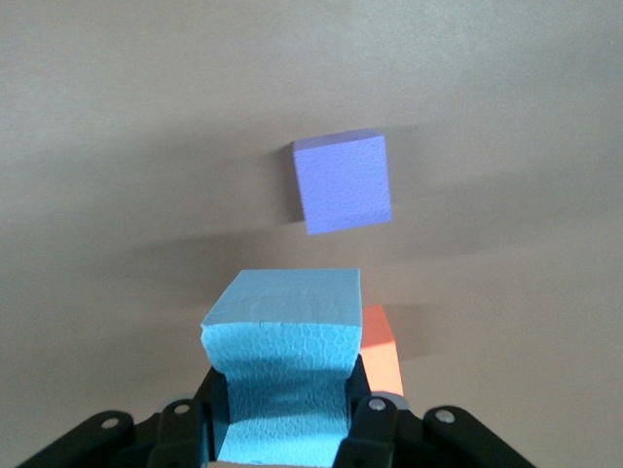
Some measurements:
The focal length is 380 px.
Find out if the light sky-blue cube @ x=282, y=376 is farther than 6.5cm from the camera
yes

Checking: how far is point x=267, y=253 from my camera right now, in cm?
~33.5cm

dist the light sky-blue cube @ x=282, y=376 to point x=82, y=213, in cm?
~26.7cm

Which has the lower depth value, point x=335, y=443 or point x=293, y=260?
point x=335, y=443

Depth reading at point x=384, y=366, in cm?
~31.0cm

